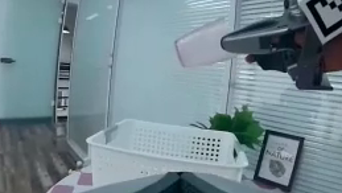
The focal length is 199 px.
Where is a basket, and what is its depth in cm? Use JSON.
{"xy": [161, 150], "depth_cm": 62.1}
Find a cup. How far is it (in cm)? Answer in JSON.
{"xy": [199, 49], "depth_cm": 34.2}
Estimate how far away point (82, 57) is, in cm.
213.2
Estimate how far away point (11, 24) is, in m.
2.44
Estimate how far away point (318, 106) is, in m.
0.67
